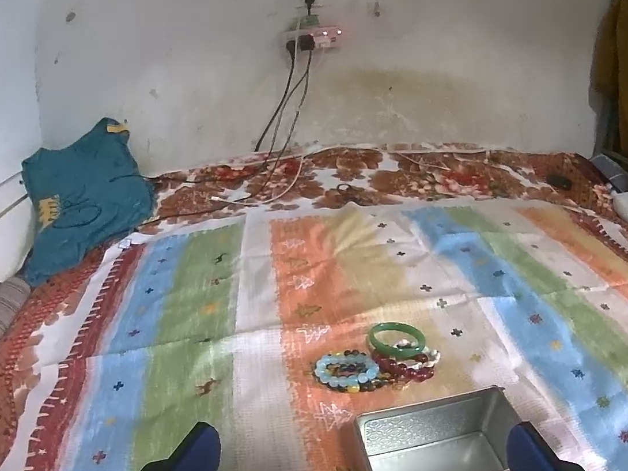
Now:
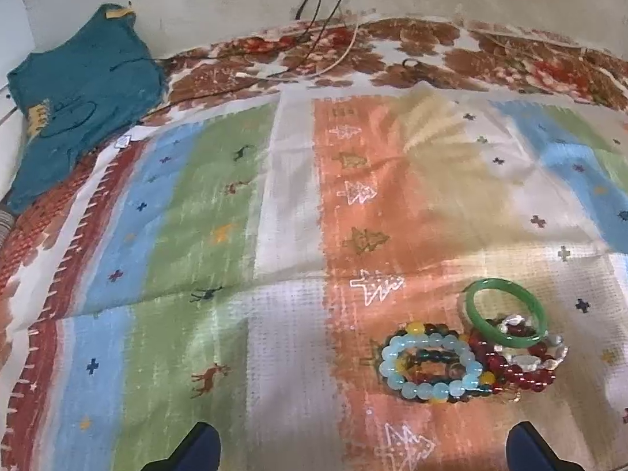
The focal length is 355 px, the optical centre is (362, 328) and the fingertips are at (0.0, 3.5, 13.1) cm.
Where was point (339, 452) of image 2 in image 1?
[290, 416]
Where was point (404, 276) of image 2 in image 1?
[330, 325]
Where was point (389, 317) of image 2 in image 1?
[321, 349]
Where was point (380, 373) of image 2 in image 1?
[315, 375]
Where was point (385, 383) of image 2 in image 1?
[319, 381]
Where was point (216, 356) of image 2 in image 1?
[212, 374]
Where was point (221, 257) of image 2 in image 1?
[212, 321]
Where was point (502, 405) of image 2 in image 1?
[397, 391]
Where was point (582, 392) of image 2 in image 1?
[455, 378]
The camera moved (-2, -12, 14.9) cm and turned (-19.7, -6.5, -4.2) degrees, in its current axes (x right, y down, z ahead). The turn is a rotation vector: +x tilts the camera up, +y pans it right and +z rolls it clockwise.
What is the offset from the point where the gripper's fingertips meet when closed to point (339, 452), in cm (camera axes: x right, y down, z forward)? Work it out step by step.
Same point in image 1: (290, 416)
Lens distortion: small
Without the rotation = (290, 416) rotated by (19.7, 6.5, 4.2) degrees = (331, 288)
Shift in y = 288 − 452 = -164 px
Pixels from centre = 288 − 328 = -40 px
Depth = (focal length × move down − pixels from centre × move ahead) ÷ shift = (355 × (-12) − (-40) × 14.9) ÷ (-164) = (-4260 − (-596)) ÷ (-164) = -3664 ÷ (-164) = 22.3 cm
Right of the camera ≈ -1.6 cm
Down from the camera ≈ 8.2 cm
From the fingertips = (right, down, depth) − fingertips = (-1.6, 8.2, 22.3) − (0.0, 3.5, 13.1) = (-1.6, 4.7, 9.2) cm
If I closed now, would that point be between the fingertips? no
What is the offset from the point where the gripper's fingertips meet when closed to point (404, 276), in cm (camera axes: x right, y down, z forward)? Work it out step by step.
Same point in image 1: (330, 325)
Lens distortion: small
Without the rotation = (330, 325) rotated by (19.7, 6.5, 4.2) degrees = (375, 197)
Shift in y = 197 − 276 = -79 px
Pixels from centre = 197 − 328 = -131 px
Depth = (focal length × move down − pixels from centre × move ahead) ÷ shift = (355 × (-12) − (-131) × 14.9) ÷ (-79) = (-4260 − (-1951.9)) ÷ (-79) = -2308.1 ÷ (-79) = 29.2 cm
Right of the camera = (x − centre x) × depth ÷ focal length = (404 − 362) × 29.2 ÷ 355 = 3.5 cm
Down from the camera = (y − centre y) × depth ÷ focal length = (276 − 328) × 29.2 ÷ 355 = -4.3 cm
From the fingertips = (right, down, depth) − fingertips = (3.5, -4.3, 29.2) − (0.0, 3.5, 13.1) = (3.5, -7.8, 16.1) cm
If I closed now, would that point be between the fingertips? no
